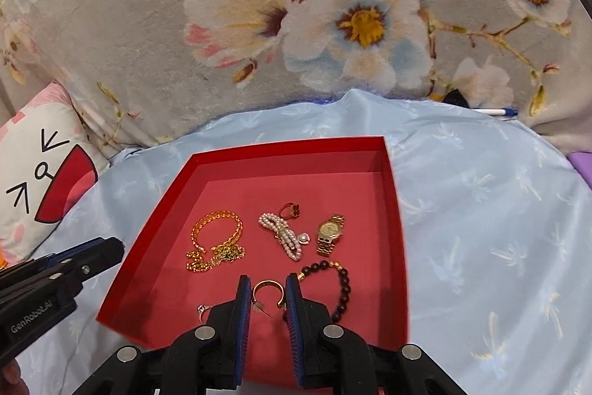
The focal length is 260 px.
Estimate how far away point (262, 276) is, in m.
0.229
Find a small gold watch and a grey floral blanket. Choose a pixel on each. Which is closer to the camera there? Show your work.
Small gold watch: pixel (330, 231), depth ≈ 22.6 cm
Grey floral blanket: pixel (164, 38), depth ≈ 30.8 cm
Depths: 22.6 < 30.8
Answer: small gold watch
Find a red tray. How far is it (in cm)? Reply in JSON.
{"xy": [344, 176], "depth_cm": 28.7}
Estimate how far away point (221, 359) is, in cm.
7.0
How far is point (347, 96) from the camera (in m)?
0.339
